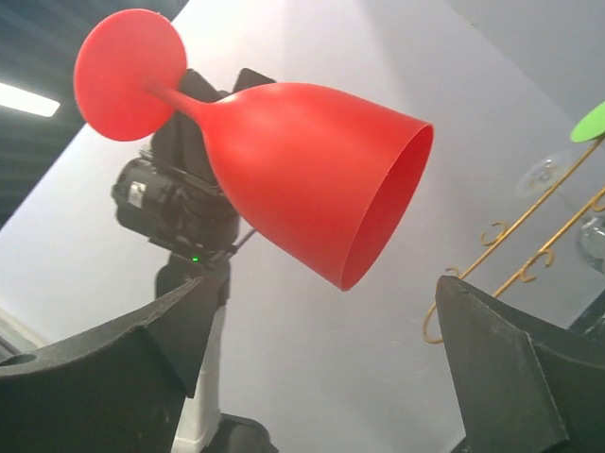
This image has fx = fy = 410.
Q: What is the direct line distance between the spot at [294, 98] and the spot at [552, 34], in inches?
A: 28.5 inches
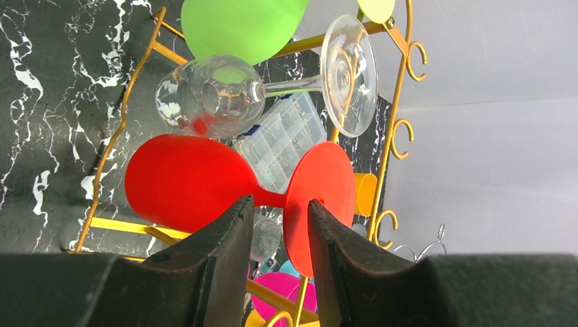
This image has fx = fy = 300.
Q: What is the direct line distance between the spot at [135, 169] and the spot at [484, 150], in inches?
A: 35.9 inches
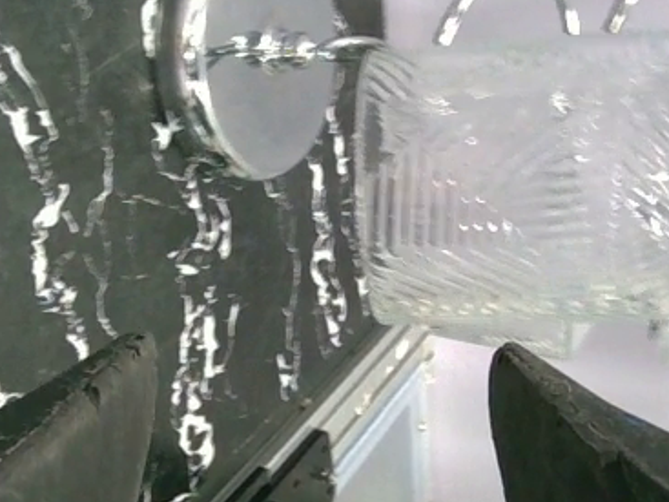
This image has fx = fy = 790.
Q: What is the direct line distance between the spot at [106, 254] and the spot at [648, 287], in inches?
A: 10.7 inches
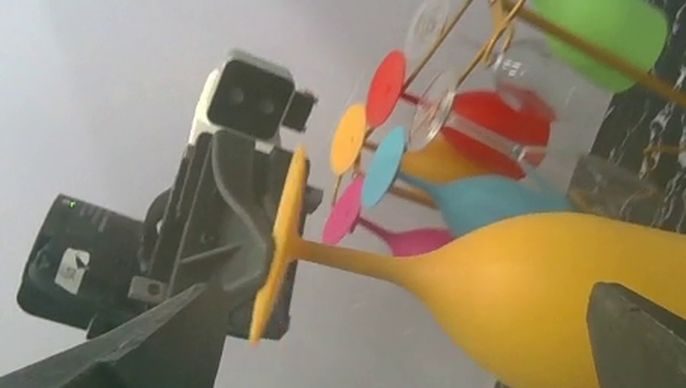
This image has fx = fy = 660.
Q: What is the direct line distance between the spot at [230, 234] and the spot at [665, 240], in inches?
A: 7.6 inches
